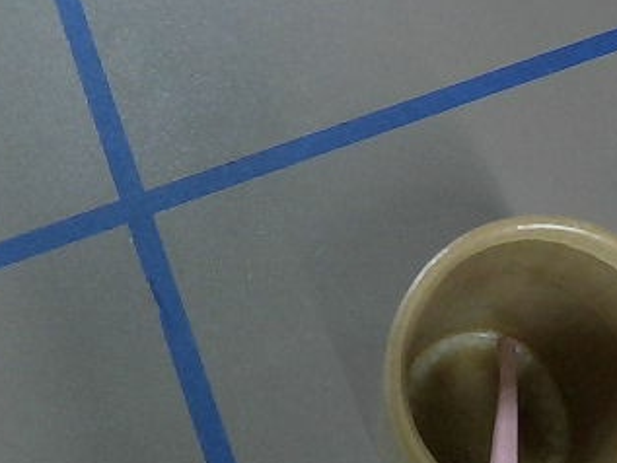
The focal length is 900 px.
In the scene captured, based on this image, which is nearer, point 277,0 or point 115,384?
point 115,384

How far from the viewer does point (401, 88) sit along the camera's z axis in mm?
376

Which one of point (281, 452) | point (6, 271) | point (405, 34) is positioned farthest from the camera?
point (405, 34)

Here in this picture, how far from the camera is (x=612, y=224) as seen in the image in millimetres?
356

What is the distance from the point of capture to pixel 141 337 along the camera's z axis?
1.148ft

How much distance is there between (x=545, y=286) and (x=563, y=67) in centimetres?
14.8

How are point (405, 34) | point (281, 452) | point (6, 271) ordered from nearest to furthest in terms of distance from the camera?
point (281, 452)
point (6, 271)
point (405, 34)

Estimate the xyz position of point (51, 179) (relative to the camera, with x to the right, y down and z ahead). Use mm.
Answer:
(-101, -21, 369)

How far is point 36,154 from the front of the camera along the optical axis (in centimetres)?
37.3

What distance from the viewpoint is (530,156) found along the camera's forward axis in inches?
14.39

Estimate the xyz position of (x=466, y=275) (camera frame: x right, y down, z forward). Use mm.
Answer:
(44, 12, 249)

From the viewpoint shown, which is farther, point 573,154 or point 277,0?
point 277,0

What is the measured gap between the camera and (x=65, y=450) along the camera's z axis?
13.34 inches

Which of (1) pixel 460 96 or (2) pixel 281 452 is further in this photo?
(1) pixel 460 96

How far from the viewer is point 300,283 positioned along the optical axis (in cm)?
35.3

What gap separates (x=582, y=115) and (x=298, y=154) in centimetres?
12.1

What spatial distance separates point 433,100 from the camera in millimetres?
374

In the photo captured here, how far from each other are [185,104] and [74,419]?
0.428 ft

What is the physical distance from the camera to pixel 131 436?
1.113 ft

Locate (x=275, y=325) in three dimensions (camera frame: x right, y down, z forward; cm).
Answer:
(-1.2, 3.6, 34.9)

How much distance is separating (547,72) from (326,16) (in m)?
0.10

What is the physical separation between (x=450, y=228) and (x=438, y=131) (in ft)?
0.14

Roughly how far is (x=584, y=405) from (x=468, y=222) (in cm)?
9.5
